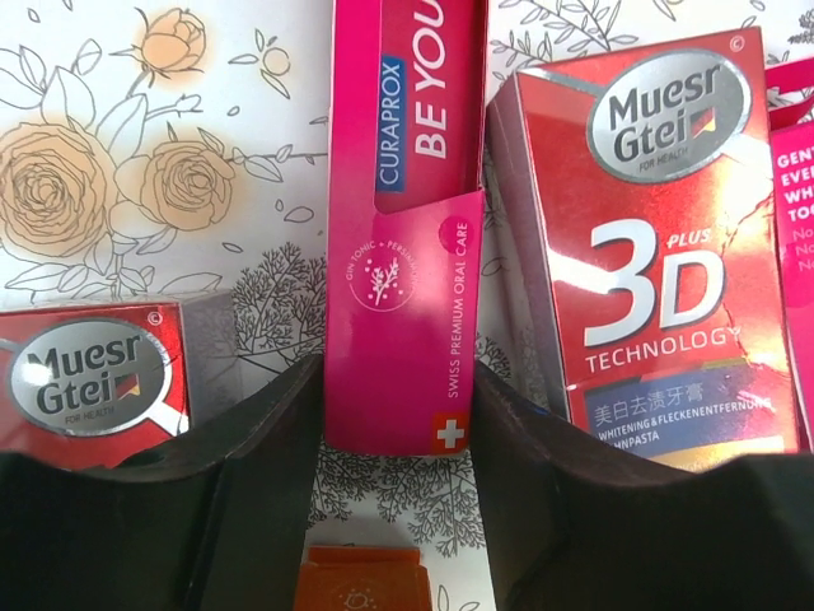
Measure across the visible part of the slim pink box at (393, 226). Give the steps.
Real size ≈ 3.8 cm
Opposite edges: (328, 225), (481, 228)
Size in pixels = √((481 − 328)² + (228 − 225)²) = 153 px
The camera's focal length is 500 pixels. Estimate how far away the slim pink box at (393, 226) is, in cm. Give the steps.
Distance from the camera = focal length × real size ÷ size in pixels = 500 × 3.8 ÷ 153 = 12.4 cm
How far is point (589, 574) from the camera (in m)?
0.058
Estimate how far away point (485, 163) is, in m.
0.146
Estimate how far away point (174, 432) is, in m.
0.113
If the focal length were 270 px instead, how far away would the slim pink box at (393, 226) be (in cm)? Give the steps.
Distance from the camera = focal length × real size ÷ size in pixels = 270 × 3.8 ÷ 153 = 6.7 cm
